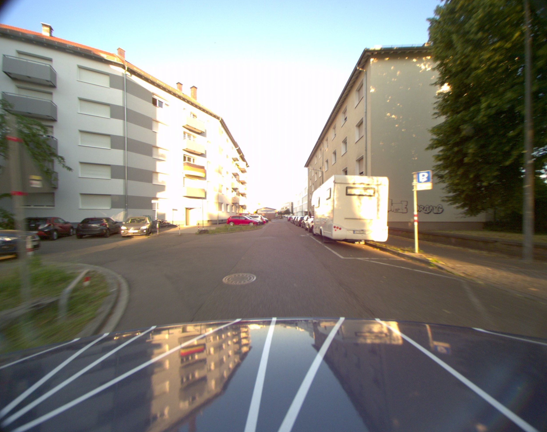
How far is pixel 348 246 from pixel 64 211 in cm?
2295

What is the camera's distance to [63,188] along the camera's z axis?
56.8 feet

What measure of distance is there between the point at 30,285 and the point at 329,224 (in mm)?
8995

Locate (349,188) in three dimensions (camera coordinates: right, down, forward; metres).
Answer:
(3.18, -1.17, 8.44)

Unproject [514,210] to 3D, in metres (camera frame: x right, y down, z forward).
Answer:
(10.00, -0.24, 8.26)

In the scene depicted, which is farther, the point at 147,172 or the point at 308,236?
the point at 147,172

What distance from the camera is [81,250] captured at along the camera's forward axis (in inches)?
390

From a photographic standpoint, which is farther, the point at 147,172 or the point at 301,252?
the point at 147,172

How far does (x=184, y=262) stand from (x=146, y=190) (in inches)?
689

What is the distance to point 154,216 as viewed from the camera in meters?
21.5

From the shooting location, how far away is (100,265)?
6.81 metres

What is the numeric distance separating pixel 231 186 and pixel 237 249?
1151 inches

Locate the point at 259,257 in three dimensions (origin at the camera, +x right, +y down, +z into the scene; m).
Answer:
(-0.53, 1.58, 7.57)

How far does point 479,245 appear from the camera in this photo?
7.26 metres

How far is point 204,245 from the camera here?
10749mm

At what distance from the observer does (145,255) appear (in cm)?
848

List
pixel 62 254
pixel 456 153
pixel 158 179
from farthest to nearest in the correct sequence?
pixel 158 179 > pixel 62 254 > pixel 456 153

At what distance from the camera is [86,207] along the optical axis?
18.2 metres

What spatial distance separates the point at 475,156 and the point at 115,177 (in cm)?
2512

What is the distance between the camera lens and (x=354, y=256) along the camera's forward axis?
306 inches

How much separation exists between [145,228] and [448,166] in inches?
732

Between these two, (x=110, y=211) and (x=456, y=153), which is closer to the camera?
(x=456, y=153)

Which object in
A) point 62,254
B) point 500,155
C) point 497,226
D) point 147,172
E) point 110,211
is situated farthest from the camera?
point 147,172
